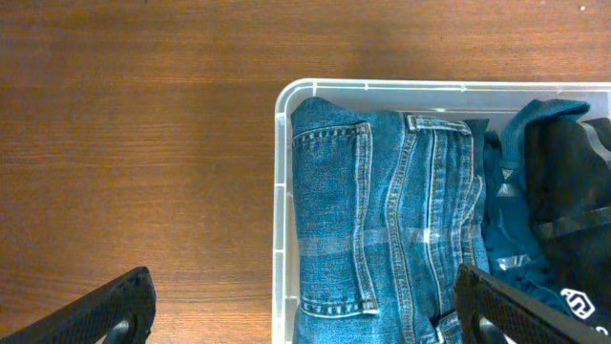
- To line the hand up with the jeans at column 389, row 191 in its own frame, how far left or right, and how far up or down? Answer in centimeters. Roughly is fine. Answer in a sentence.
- The sideways and vertical offset from the gripper's axis to the jeans at column 389, row 191 is 7 cm right and 6 cm down.
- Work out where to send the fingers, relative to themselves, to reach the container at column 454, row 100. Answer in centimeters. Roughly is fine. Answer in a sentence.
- Move 13 cm right, 1 cm up and 21 cm forward.
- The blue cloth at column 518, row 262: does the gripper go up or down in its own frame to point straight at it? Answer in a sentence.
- To aim directly at the blue cloth at column 518, row 262, the end effector must shift, in its own frame, down.
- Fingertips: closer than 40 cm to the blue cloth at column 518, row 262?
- yes
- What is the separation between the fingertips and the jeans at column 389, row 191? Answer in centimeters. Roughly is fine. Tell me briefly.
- About 19 cm from the jeans at column 389, row 191.
